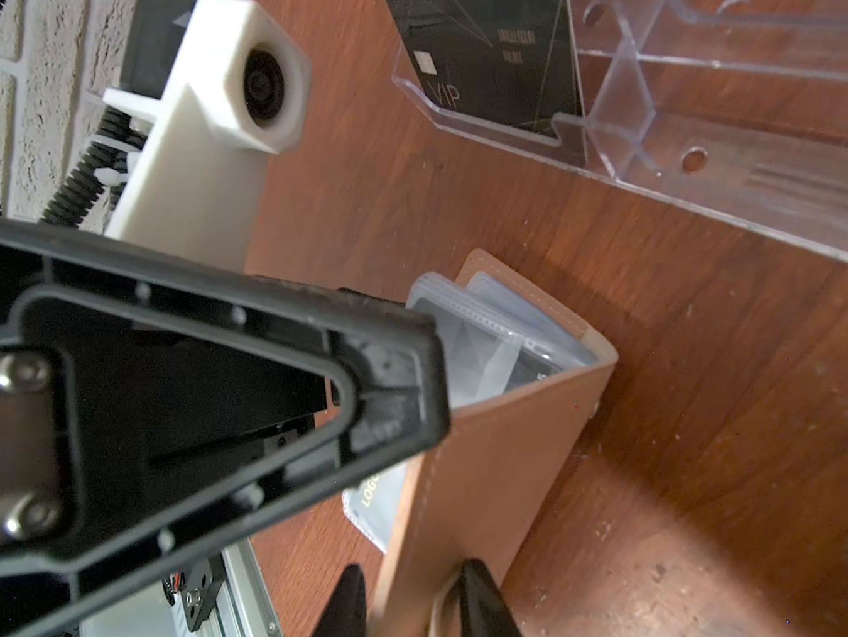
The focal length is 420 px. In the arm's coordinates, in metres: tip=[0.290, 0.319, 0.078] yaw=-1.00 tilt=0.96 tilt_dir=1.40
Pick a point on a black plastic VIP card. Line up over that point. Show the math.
Black plastic VIP card: pixel (485, 33)
Where the gripper would land: (555, 521)
Gap right in the image ~ 0.001 m
Gap up in the image ~ 0.148 m
Image right, in the arm's axes = (cos(yaw), sin(yaw)) = (cos(-1.00), sin(-1.00)) = (0.540, -0.841)
Image up, in the arm's axes = (-sin(yaw), cos(yaw)) = (0.841, 0.540)
Move = gap right * image right + gap up * image up = 0.001 * (0.540, -0.841) + 0.148 * (0.841, 0.540) = (0.125, 0.079) m
Target = tip + move = (0.290, 0.319) + (0.125, 0.079) = (0.415, 0.398) m
Length of the move = sqrt(0.125**2 + 0.079**2) = 0.148 m
Lined up before the move (within 0.02 m)? 0.148 >= 0.02, so no
